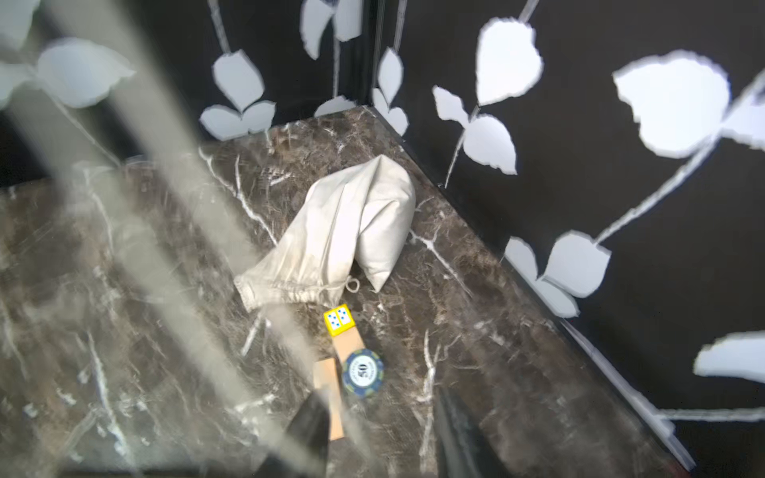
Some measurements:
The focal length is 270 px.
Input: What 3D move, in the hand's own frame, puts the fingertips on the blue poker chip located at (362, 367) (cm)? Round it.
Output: 2 centimetres to the left, 13 centimetres down, 12 centimetres forward
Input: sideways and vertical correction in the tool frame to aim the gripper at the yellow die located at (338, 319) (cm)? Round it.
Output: 5 centimetres to the left, 13 centimetres down
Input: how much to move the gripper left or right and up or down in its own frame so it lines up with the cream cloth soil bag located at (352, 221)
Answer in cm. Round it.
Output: 4 centimetres to the left, 3 centimetres down
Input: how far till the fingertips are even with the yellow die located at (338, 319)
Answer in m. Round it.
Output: 0.19 metres
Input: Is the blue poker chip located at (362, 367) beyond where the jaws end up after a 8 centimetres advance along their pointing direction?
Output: yes
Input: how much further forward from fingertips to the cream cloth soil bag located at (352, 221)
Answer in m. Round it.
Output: 0.24 metres
